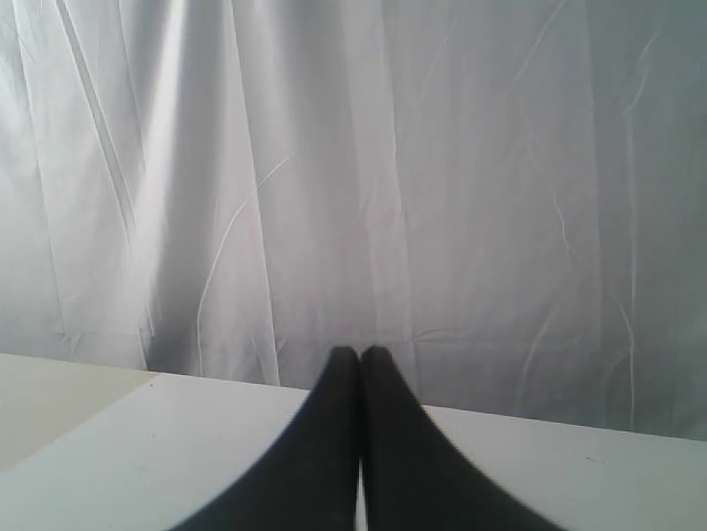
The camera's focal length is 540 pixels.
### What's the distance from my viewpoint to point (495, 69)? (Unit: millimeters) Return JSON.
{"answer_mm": 742}

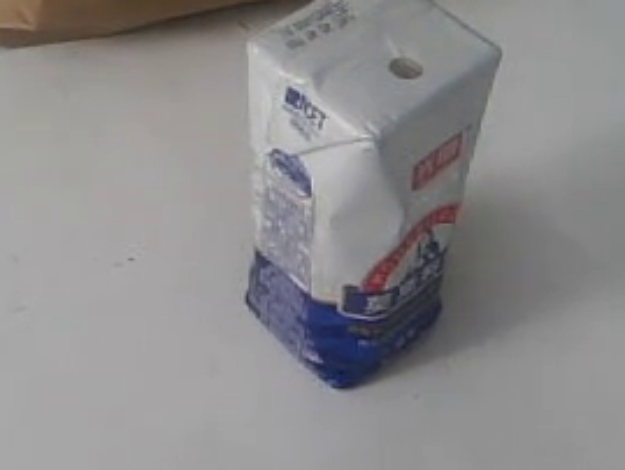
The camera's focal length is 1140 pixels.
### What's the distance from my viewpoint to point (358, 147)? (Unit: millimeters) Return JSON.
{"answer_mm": 248}

